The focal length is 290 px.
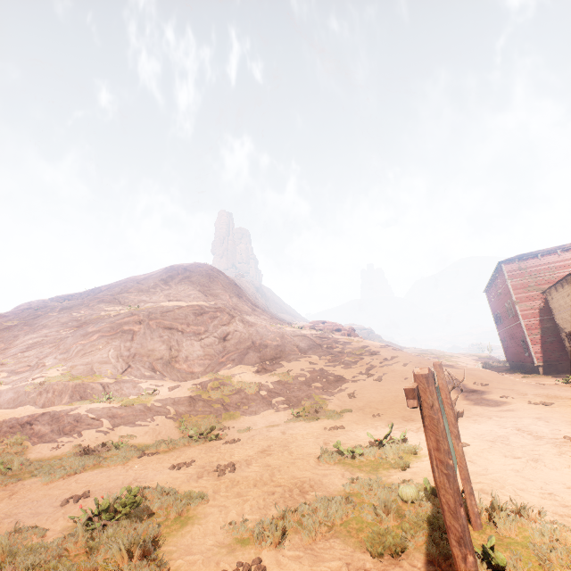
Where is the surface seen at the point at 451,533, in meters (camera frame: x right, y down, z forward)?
(1.12, 1.68, 1.93)

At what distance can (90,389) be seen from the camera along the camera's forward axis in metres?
17.0

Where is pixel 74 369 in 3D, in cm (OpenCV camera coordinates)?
(-1404, 561, 1900)

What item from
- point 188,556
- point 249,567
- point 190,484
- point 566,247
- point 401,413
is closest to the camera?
point 249,567

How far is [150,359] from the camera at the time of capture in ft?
71.6

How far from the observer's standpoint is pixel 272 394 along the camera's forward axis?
17891 millimetres

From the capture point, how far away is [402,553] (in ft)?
12.1

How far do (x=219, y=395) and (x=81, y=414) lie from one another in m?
6.86

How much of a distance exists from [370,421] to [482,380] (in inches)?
359

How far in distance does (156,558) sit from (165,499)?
71.4 inches

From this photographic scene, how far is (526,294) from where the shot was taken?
27672 mm

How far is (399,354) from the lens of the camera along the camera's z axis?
77.9 ft

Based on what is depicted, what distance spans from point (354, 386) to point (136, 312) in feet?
67.4

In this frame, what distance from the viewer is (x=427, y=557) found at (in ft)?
11.4

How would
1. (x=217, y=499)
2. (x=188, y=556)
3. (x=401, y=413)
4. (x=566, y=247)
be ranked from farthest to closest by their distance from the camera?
(x=566, y=247) → (x=401, y=413) → (x=217, y=499) → (x=188, y=556)

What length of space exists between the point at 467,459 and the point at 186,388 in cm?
1556

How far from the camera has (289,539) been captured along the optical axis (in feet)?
13.9

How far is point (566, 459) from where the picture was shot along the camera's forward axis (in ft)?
20.4

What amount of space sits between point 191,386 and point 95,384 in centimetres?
568

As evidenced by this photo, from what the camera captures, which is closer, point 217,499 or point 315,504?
point 315,504

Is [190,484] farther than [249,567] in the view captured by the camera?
Yes

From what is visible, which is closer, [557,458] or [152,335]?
[557,458]

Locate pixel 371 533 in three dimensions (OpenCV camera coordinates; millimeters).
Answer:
(1203, 3471, 3988)
